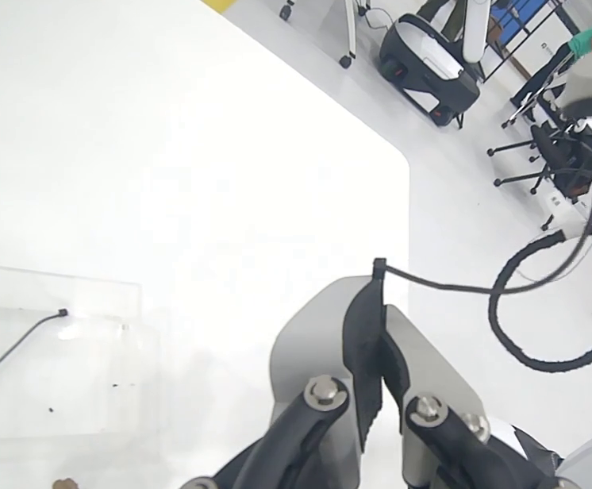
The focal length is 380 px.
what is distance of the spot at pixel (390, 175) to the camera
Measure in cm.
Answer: Roughly 60 cm.
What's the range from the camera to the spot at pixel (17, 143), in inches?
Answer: Roughly 13 in.
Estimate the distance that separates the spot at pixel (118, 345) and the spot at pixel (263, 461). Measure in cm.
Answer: Roughly 23 cm.
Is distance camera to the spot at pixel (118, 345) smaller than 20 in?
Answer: Yes.
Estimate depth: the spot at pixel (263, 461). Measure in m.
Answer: Roughly 0.07 m.
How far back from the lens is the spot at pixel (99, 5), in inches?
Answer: Roughly 18 in.
